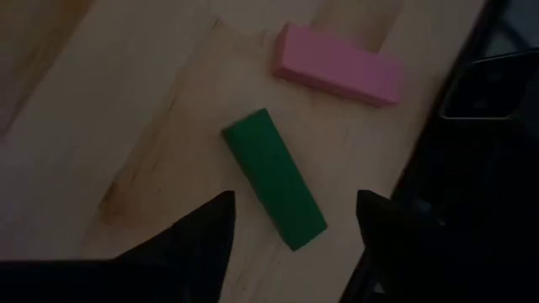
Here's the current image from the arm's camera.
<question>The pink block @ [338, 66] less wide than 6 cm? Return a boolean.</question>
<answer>true</answer>
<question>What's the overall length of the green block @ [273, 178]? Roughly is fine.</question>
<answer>8 cm</answer>
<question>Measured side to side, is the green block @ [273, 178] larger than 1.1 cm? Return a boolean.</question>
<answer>true</answer>
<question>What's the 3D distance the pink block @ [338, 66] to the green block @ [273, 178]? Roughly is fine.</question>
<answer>7 cm</answer>
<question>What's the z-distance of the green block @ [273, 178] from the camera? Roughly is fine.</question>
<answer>14 cm</answer>
